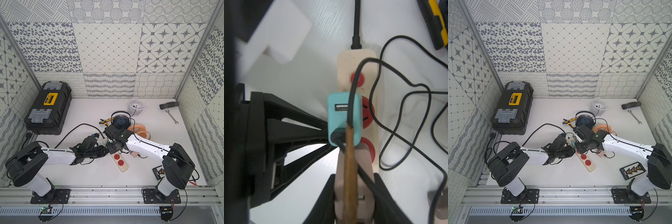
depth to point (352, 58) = 13.8 cm
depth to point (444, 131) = 14.9 cm
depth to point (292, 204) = 20.6 cm
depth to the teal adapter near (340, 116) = 9.7 cm
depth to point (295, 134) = 9.9 cm
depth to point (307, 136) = 10.5 cm
